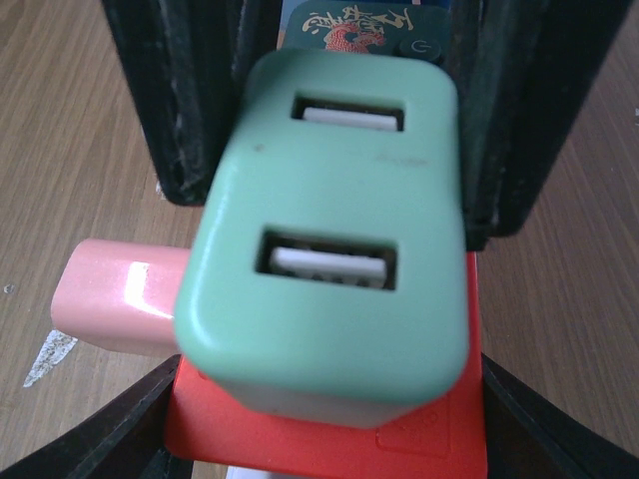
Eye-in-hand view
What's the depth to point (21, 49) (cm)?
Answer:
Roughly 25 cm
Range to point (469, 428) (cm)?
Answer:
Roughly 7 cm
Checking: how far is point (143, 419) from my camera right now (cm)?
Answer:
Roughly 7 cm
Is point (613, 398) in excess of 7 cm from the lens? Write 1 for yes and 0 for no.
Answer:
1
